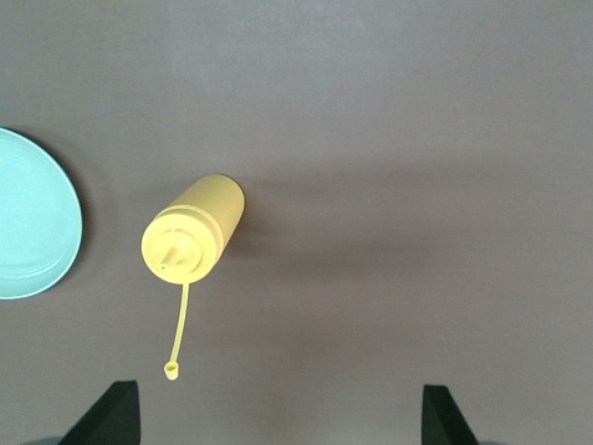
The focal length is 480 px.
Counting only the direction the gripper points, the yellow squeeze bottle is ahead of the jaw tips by 22.3 centimetres.
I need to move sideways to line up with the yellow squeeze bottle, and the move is 9.4 centimetres left.
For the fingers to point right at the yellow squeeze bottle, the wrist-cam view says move up.
